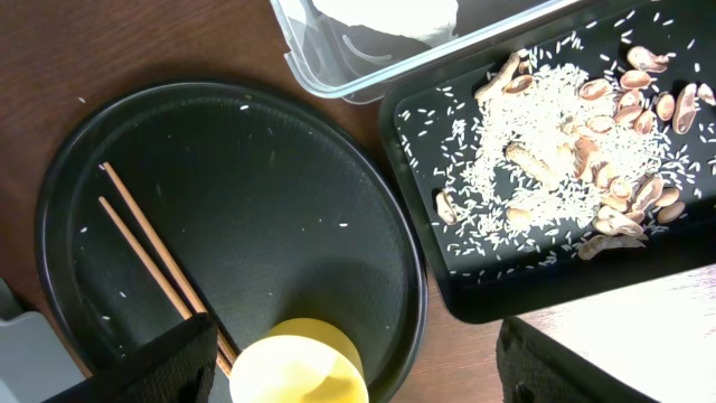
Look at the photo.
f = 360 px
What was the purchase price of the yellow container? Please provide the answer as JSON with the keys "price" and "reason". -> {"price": null, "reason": "The price cannot be determined from the photo."}
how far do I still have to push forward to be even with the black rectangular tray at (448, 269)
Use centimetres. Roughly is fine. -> 18 centimeters
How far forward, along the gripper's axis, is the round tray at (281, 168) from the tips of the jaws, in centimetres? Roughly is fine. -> 21 centimeters
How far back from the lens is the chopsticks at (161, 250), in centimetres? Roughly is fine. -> 34 centimeters
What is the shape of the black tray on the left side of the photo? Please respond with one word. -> Round
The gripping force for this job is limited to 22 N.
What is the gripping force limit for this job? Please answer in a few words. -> The limit is 22 N.
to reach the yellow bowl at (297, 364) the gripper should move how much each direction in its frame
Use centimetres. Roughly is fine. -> left by 6 centimeters, down by 22 centimeters, forward by 18 centimeters
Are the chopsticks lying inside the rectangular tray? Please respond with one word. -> No
